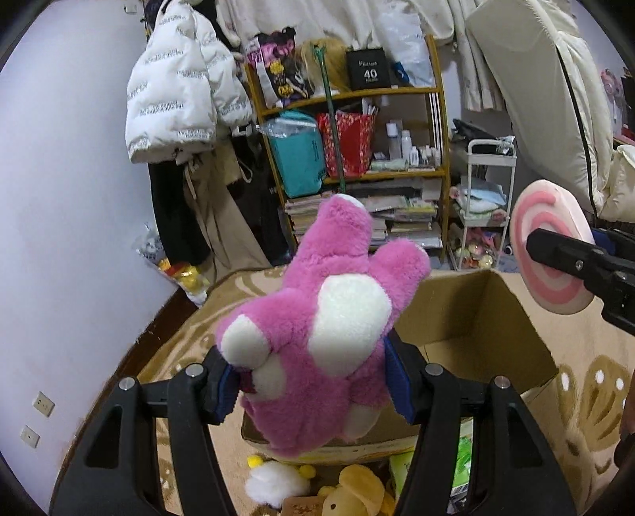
> I'd like the distance from the camera to the spot at (130, 361).
A) 159.1 centimeters
B) 80.4 centimeters
B)
> I'd like the distance from the camera to the spot at (359, 148).
A) 126.7 centimeters
B) 81.7 centimeters
B)
> I'd like the distance from the camera to the spot at (460, 174).
A) 21.1 centimeters
B) 160.9 centimeters
C) 81.8 centimeters
D) 41.6 centimeters
C)
